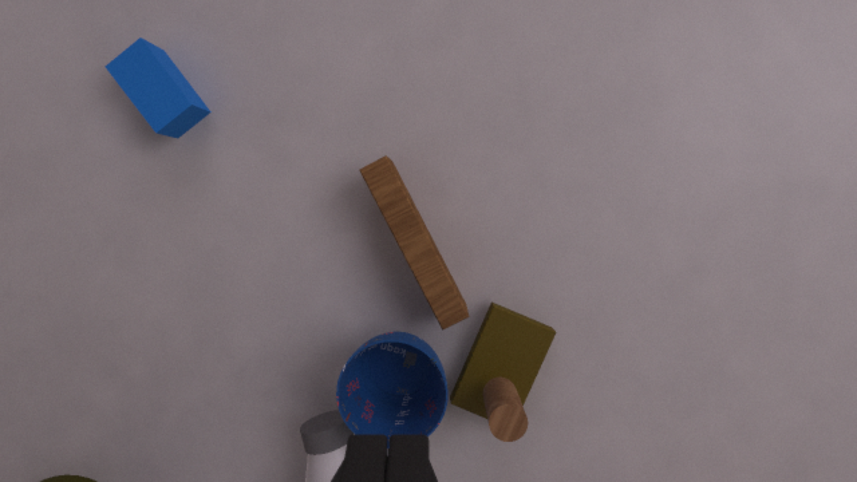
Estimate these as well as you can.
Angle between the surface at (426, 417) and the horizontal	82°
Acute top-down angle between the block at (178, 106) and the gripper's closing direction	52°
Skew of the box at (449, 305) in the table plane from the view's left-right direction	63°
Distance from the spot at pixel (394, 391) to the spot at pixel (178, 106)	8.4 inches
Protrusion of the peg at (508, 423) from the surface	1.6 inches
